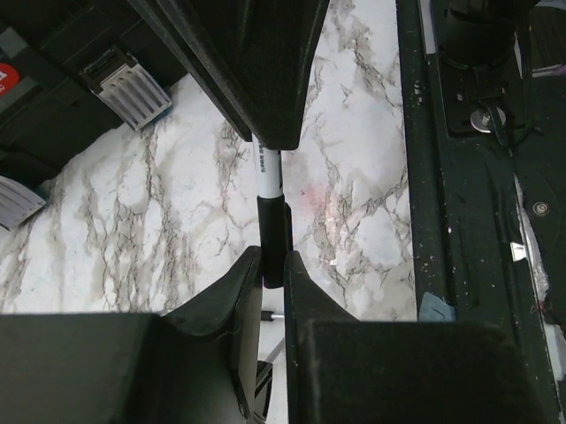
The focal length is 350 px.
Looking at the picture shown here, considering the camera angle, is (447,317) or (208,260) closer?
(447,317)

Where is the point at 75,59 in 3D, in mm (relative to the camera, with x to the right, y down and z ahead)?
(-233, -174, 380)

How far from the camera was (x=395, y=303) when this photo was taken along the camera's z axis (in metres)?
0.304

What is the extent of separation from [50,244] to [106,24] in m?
0.283

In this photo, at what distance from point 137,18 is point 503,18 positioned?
370 millimetres

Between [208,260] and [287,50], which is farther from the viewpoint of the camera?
[208,260]

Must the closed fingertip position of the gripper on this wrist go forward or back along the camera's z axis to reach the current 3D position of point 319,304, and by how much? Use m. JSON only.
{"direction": "back", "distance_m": 0.060}

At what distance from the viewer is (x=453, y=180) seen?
328 millimetres

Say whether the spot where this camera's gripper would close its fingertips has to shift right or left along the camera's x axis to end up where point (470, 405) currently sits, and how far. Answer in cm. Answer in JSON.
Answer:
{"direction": "right", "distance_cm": 2.3}

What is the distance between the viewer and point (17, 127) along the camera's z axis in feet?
1.305

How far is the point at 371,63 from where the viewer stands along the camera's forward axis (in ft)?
1.322

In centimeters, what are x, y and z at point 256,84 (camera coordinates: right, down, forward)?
(-0.9, -4.0, 10.3)

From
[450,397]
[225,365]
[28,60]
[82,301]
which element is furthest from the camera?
[82,301]

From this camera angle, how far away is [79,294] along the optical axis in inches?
16.10

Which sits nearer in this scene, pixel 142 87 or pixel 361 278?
pixel 361 278

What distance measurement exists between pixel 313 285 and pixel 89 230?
1.393 ft

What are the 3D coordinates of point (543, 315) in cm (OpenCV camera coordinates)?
(20.2, 7.8, 26.8)

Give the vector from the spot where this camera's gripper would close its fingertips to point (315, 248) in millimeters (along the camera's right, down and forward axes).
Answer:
(36, 13, 195)

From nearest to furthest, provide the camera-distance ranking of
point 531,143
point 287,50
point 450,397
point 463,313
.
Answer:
point 450,397
point 287,50
point 463,313
point 531,143

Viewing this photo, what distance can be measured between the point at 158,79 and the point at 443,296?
437 millimetres

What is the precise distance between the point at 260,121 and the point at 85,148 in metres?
0.483

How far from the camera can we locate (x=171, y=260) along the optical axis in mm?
388

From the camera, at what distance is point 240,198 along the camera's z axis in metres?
0.390

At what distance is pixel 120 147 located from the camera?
477 mm

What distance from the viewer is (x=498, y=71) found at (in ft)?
1.112

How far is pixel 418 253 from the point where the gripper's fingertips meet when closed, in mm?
209

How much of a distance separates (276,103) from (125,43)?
14.60 inches
